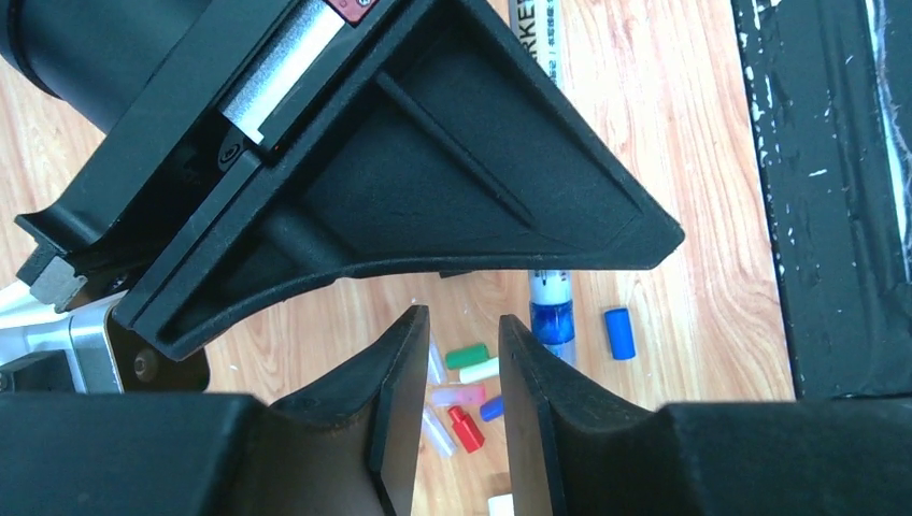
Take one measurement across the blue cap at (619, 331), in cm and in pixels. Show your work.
True span ≈ 3.3 cm
Opposite edges: (615, 310), (625, 360)
Span in the image = √((625 - 615)² + (360 - 310)²) = 51 px
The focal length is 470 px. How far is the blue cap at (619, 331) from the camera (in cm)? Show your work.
Depth = focal length · true span / span in the image = 470 · 3.3 / 51 = 30.4 cm
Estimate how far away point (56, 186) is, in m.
0.412
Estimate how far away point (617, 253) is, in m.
0.112
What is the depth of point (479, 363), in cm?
33.0
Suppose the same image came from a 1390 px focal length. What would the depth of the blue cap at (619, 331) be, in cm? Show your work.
Depth = focal length · true span / span in the image = 1390 · 3.3 / 51 = 89.9 cm
